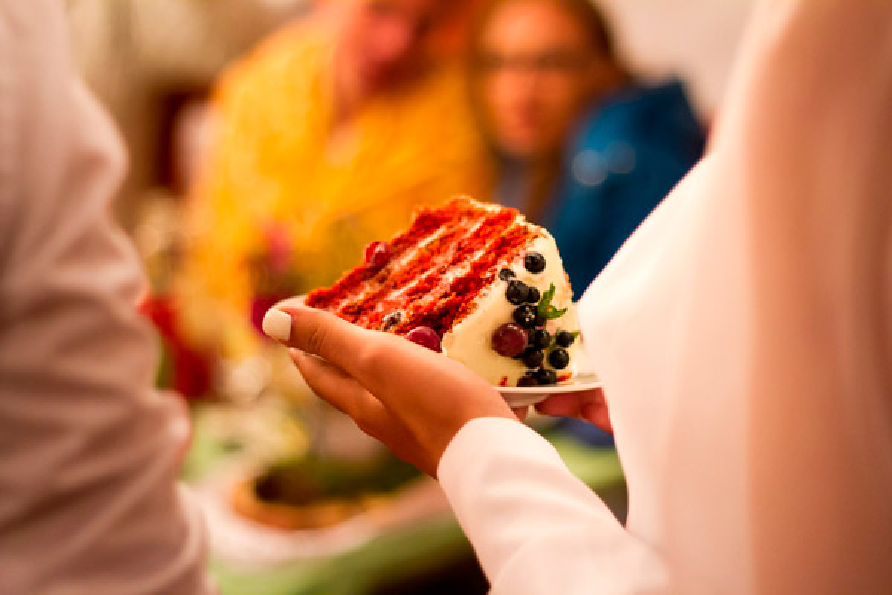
> How long does the slice of cake measure from end to end?
a: 7 cm
b: 52 cm
c: 13 cm
d: 26 cm
c: 13 cm
> In the real world, how wide is the slice of cake?
a: 12 cm
b: 17 cm
c: 8 cm
c: 8 cm
> I'm wondering how far the slice of cake @ 470,292 is from the white plate @ 547,390.
a: 2 cm
b: 4 cm
c: 1 cm
d: 6 cm
d: 6 cm
